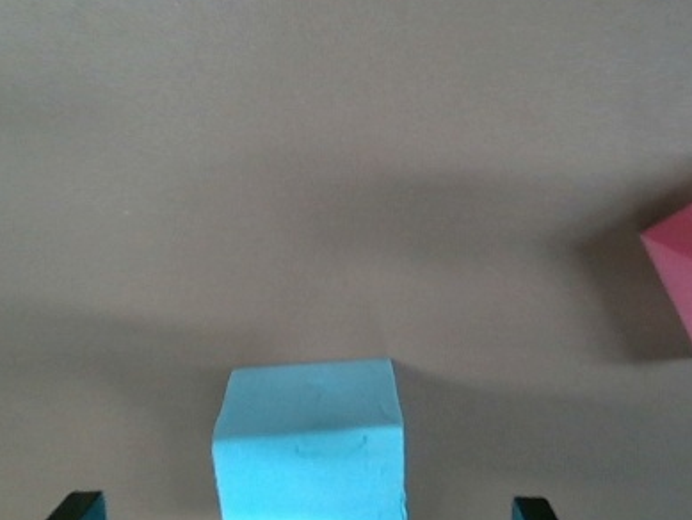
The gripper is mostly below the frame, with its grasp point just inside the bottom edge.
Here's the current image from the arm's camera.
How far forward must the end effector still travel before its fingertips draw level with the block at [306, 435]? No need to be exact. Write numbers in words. Five centimetres.
